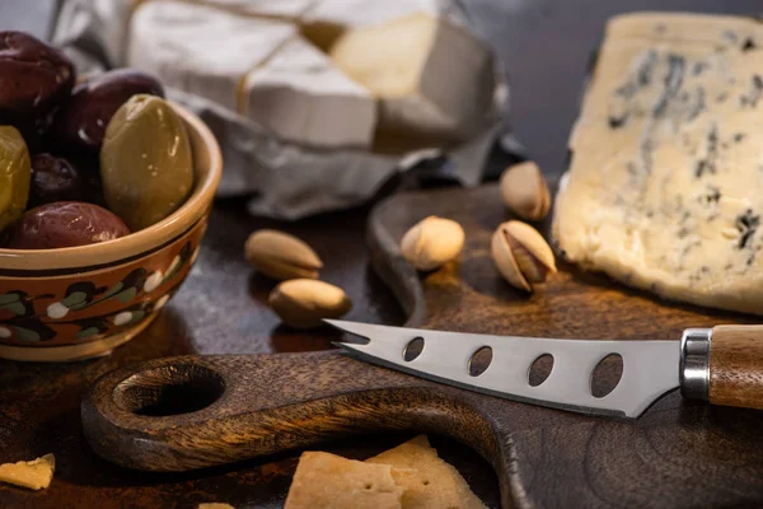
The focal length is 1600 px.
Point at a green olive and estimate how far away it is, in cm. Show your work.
Position in the image: (145, 162)
Edge pixels: (143, 228), (146, 94)
Size in pixels = sqrt((146 - 143)^2 + (228 - 94)^2) = 134 px
Real size ≈ 3.2 cm
Depth = focal length * real size / size in pixels = 1600 * 3.2 / 134 = 38.2 cm
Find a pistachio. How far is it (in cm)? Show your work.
Position in the image: (308, 302)
Edge pixels: (267, 302), (351, 303)
Size in pixels = sqrt((351 - 267)^2 + (303 - 302)^2) = 84 px
Real size ≈ 2.1 cm
Depth = focal length * real size / size in pixels = 1600 * 2.1 / 84 = 40.0 cm
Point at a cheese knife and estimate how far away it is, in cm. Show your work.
Position in the image: (574, 365)
Edge pixels: (337, 342), (761, 377)
Size in pixels = sqrt((761 - 337)^2 + (377 - 342)^2) = 425 px
Real size ≈ 9.6 cm
Depth = focal length * real size / size in pixels = 1600 * 9.6 / 425 = 36.1 cm
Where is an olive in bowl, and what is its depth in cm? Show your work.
Position in the image: (98, 108)
Edge pixels: (54, 144), (144, 73)
Size in pixels = sqrt((144 - 54)^2 + (144 - 73)^2) = 115 px
Real size ≈ 2.8 cm
Depth = focal length * real size / size in pixels = 1600 * 2.8 / 115 = 39.0 cm
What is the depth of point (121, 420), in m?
0.35
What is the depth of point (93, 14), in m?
0.51
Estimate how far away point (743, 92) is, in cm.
43.0
